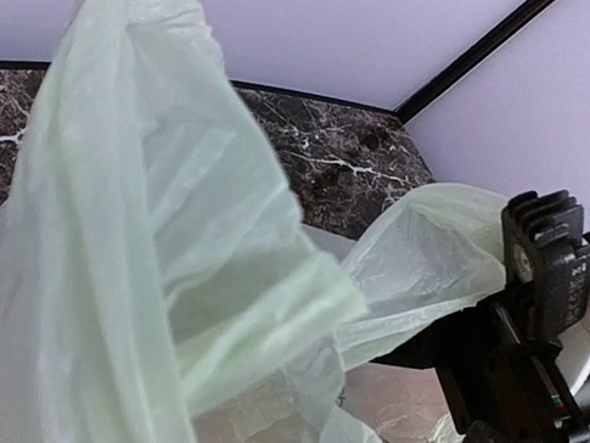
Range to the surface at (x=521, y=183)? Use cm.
79.3 cm.

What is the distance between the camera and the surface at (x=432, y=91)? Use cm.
89.6 cm.

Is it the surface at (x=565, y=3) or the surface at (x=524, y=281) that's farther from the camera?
The surface at (x=565, y=3).

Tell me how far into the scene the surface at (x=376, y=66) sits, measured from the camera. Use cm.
74.9 cm.

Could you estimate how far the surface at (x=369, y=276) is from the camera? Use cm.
18.4 cm.

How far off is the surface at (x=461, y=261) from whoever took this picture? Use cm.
18.3 cm.

